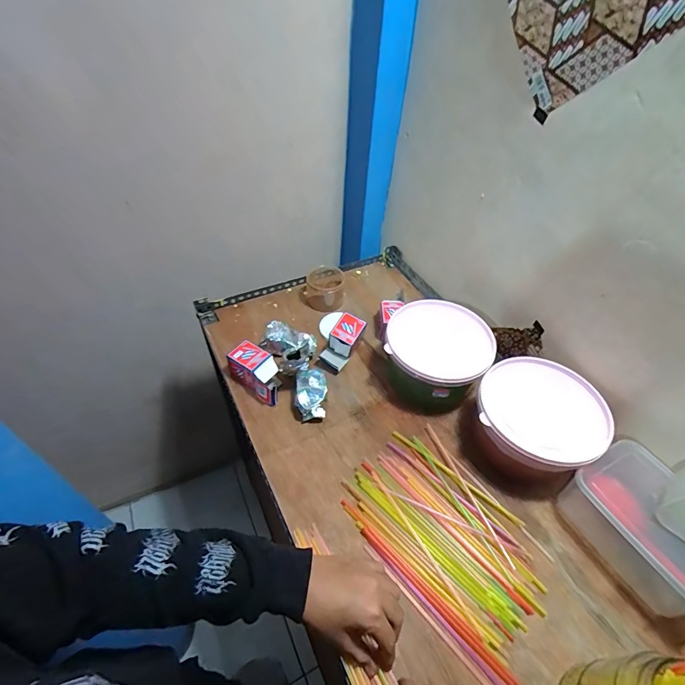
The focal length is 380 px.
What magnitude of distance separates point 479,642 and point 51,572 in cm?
47.6

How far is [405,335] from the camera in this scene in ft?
2.26

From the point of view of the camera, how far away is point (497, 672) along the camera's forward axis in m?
0.46

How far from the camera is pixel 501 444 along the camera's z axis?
57.5cm

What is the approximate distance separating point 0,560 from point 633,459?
736mm

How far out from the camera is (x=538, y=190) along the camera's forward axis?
0.62 metres

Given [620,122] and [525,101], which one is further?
[525,101]

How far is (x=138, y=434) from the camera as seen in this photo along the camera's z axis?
1413mm

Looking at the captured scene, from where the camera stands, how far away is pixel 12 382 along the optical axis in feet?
3.65

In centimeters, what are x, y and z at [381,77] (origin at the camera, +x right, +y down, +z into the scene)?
(7.9, -53.0, 76.8)

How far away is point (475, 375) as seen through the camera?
63.7 cm

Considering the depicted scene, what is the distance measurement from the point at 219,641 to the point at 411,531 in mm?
1039

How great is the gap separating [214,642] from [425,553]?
104.8 centimetres

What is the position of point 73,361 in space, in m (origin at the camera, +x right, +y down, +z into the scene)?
(-0.805, 0.056, 1.146)

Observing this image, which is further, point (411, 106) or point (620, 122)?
point (411, 106)

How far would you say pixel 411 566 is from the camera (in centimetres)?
52.0

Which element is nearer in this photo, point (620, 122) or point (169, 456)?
point (620, 122)

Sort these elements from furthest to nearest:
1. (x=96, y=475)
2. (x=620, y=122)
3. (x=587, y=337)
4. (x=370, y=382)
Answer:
(x=96, y=475) > (x=370, y=382) > (x=587, y=337) > (x=620, y=122)

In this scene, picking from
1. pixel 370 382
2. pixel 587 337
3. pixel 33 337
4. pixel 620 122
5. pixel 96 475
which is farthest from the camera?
pixel 96 475

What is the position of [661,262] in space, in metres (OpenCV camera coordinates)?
(0.409, -0.102, 0.493)

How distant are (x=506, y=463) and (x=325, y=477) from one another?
11.81 inches

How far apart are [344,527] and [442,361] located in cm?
30.8

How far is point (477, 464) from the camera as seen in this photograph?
25.35 inches
